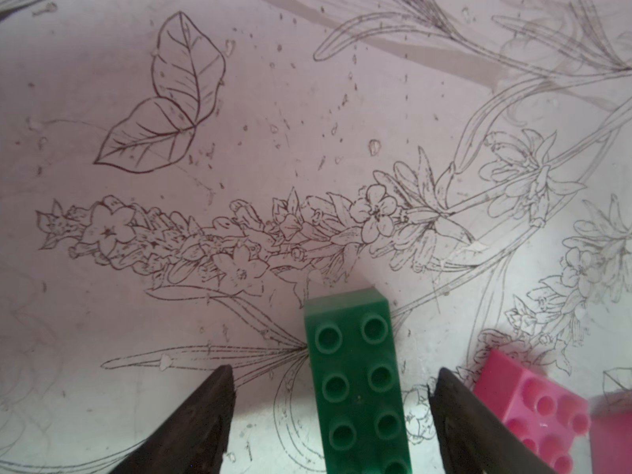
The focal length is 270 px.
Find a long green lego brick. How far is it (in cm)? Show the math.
Position in the image: (356, 382)
Edges: (315, 391), (399, 379)
Apparent span = sqrt((399 - 315)^2 + (391 - 379)^2) = 85 px
True span: about 3.0 cm
Depth = focal length * true span / apparent span = 270 * 3.0 / 85 = 9.5 cm
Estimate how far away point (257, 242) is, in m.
0.11
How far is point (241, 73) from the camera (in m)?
0.11
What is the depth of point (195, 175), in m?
0.11
